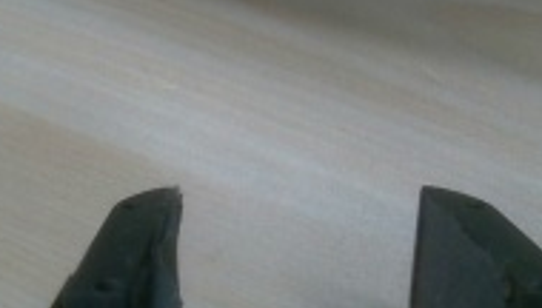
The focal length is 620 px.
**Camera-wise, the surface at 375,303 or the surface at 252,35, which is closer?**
The surface at 375,303.

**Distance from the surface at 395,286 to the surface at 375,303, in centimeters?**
0.6 centimetres.

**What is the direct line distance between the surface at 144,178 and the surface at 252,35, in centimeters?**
4.8 centimetres.

